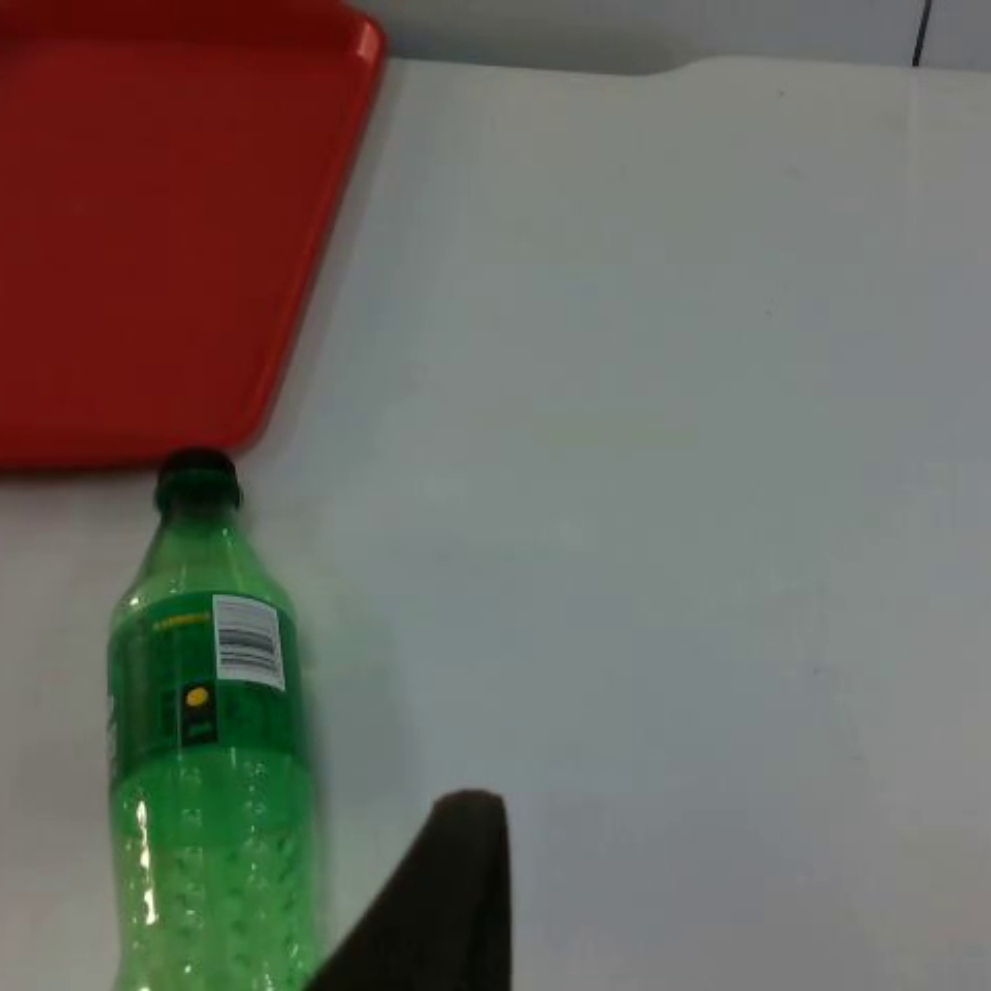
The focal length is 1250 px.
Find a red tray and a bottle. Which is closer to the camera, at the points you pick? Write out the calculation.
Red tray: pixel (126, 166), depth ≈ 64.7 cm
Bottle: pixel (205, 723), depth ≈ 37.8 cm
Depths: 37.8 < 64.7
Answer: bottle
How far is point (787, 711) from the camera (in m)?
0.44
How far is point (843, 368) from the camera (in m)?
0.55
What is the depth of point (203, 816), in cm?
36.3
